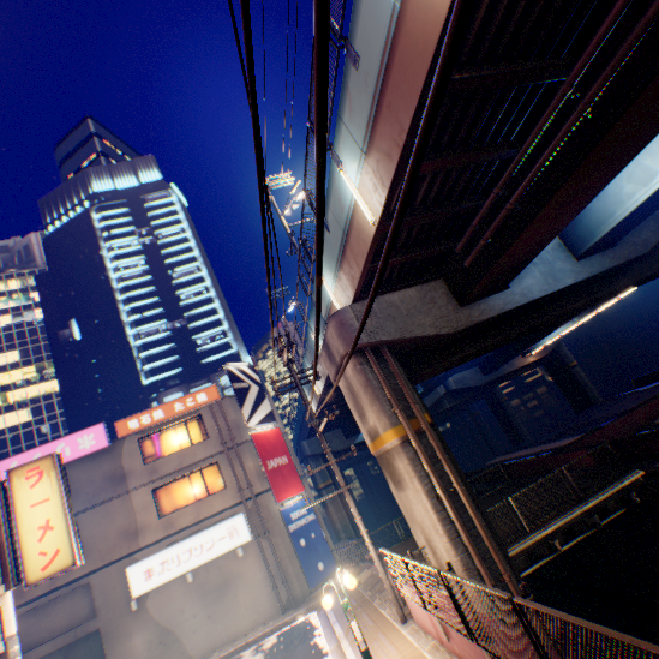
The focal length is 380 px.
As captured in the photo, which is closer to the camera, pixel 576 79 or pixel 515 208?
pixel 576 79

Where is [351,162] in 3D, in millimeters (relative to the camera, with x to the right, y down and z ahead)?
(525, -4072, 9629)

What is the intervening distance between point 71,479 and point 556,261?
83.7 feet

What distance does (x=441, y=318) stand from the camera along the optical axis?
13.0 meters

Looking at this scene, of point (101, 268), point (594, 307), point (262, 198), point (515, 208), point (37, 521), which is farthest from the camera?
point (101, 268)

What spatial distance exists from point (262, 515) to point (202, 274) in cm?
4561

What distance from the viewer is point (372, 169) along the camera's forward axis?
29.1ft

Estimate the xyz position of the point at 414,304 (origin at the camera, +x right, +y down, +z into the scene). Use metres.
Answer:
(2.90, -0.84, 13.17)

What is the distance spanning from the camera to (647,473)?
556 inches

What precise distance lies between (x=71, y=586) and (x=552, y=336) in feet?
136

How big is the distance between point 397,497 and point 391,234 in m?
13.4

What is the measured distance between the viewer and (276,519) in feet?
67.7

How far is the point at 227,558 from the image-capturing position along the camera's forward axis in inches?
766

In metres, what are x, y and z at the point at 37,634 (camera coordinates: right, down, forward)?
(-13.85, 14.49, 17.46)

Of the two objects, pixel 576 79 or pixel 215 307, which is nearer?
pixel 576 79

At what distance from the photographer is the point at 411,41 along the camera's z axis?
648 cm

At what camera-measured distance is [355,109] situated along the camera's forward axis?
28.3 ft

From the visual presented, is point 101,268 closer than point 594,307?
No

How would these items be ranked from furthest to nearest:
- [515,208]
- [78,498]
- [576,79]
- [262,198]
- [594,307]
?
[594,307] > [78,498] > [515,208] > [576,79] > [262,198]

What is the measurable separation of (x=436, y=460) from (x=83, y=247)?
64.1m

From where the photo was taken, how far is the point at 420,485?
11.2 m

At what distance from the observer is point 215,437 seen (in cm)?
2205

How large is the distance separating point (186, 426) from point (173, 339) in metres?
34.6
